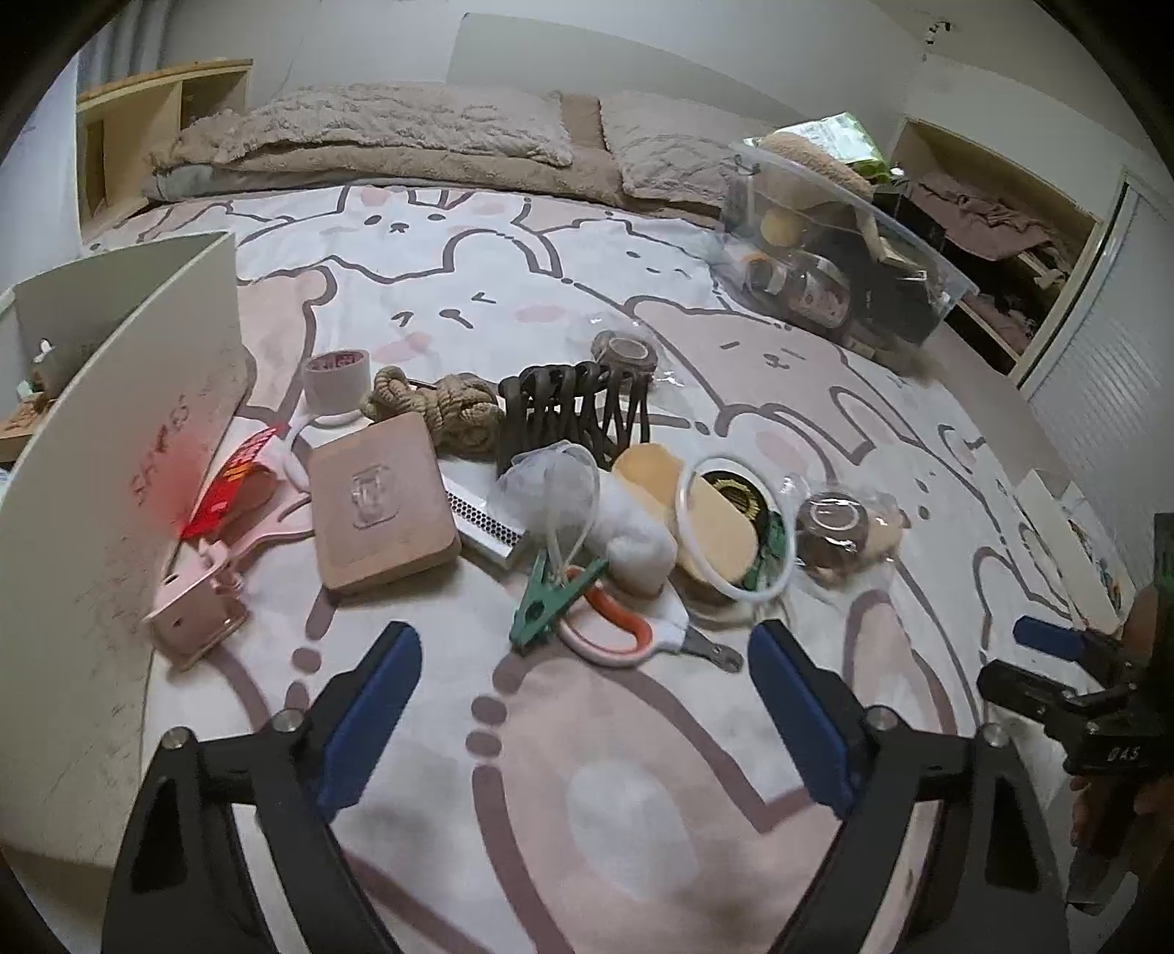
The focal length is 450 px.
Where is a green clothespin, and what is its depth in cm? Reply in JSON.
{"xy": [544, 601], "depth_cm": 18.5}
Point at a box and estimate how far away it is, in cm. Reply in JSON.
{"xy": [813, 256], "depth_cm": 45.4}
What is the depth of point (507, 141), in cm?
59.4
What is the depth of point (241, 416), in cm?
22.7
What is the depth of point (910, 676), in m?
0.209
